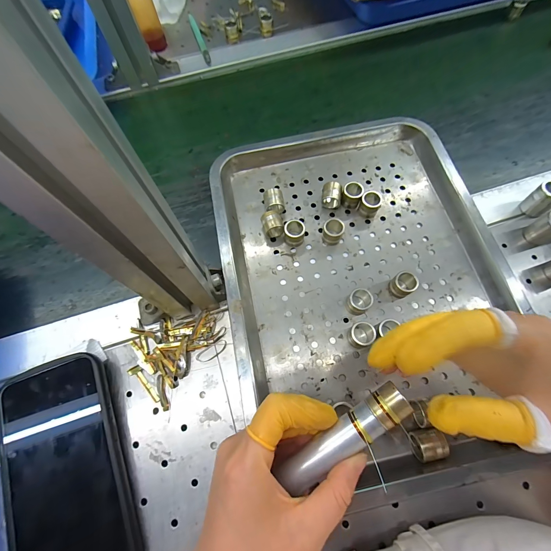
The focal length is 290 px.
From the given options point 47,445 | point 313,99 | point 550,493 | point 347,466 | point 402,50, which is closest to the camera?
point 347,466

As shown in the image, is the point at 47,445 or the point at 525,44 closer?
the point at 47,445

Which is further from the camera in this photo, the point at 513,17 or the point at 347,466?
the point at 513,17

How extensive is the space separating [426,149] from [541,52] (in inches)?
11.65

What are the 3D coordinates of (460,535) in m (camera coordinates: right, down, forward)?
(0.113, 0.158, 0.174)

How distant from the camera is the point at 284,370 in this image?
0.807ft

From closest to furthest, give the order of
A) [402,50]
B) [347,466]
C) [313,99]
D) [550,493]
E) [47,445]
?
[347,466], [47,445], [550,493], [313,99], [402,50]

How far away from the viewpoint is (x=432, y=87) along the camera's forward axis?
38.4 cm

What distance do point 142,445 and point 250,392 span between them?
9.8 cm

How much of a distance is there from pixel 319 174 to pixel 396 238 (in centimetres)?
11.0

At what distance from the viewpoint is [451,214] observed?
0.960ft

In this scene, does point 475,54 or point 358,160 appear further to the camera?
point 475,54

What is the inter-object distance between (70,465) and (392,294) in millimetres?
296

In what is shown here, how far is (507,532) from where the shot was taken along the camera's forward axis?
0.168 meters

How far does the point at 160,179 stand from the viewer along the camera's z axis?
1.117ft

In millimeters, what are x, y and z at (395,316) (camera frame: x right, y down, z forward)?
(110, 37, 262)

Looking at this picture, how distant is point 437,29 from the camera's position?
17.19 inches

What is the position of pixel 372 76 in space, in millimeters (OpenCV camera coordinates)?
(134, -273, 393)

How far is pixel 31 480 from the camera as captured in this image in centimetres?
21.0

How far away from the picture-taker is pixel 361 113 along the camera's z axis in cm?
36.7

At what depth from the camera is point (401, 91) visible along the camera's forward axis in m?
0.381

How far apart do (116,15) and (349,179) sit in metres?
0.319

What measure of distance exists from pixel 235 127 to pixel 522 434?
1.280 ft
